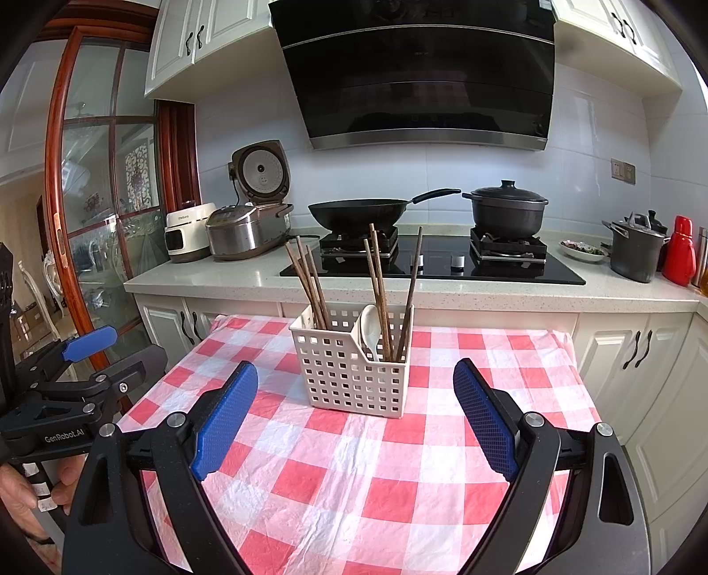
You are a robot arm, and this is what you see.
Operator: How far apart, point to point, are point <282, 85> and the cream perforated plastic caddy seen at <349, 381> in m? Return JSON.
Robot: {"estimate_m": 1.247}
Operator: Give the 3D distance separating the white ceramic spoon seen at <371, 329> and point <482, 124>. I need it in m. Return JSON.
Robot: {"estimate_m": 0.845}
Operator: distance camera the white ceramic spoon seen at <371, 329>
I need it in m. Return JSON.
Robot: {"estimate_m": 0.388}
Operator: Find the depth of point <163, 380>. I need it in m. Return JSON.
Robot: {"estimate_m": 0.450}
